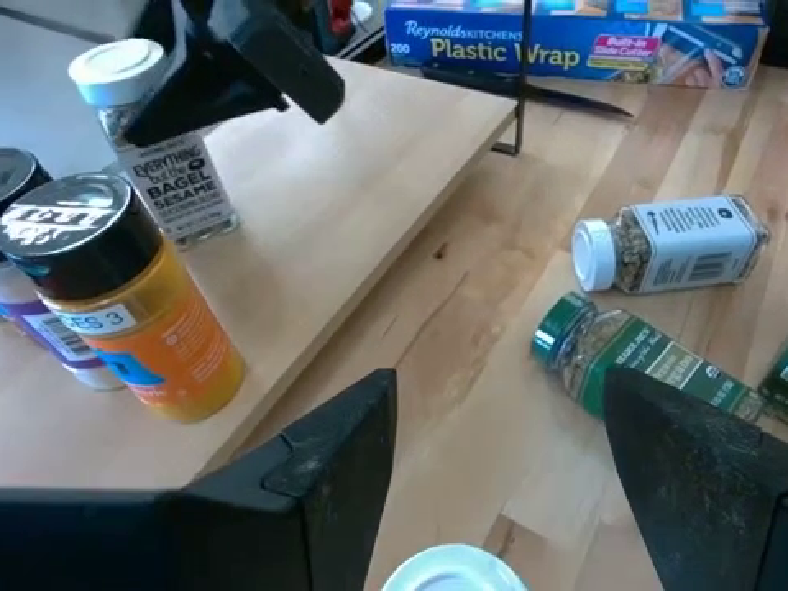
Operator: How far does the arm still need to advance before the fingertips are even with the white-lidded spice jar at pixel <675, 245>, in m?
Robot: 0.205 m or so.
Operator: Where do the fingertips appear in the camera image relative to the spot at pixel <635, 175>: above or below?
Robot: In the camera image, the fingertips are below the spot at pixel <635, 175>.
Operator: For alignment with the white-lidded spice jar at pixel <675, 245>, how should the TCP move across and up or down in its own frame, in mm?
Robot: It's 122 mm to the right and 20 mm down.
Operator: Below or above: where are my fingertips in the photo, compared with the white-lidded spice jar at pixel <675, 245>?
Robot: In the photo, the fingertips are below the white-lidded spice jar at pixel <675, 245>.
